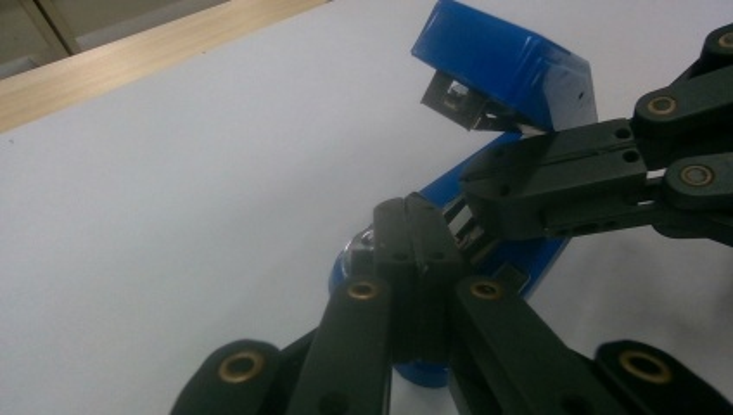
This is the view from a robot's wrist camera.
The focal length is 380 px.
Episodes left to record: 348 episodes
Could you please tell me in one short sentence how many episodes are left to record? There are 348 episodes left to record.
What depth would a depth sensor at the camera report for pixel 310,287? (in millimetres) ~139 millimeters
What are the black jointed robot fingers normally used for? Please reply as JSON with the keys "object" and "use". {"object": "black jointed robot fingers", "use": "gripping and handling objects"}
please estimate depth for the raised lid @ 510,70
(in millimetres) ~86 millimeters
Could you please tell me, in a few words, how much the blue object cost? Can't tell from the photo.
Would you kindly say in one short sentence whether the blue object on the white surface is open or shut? The blue object is open.
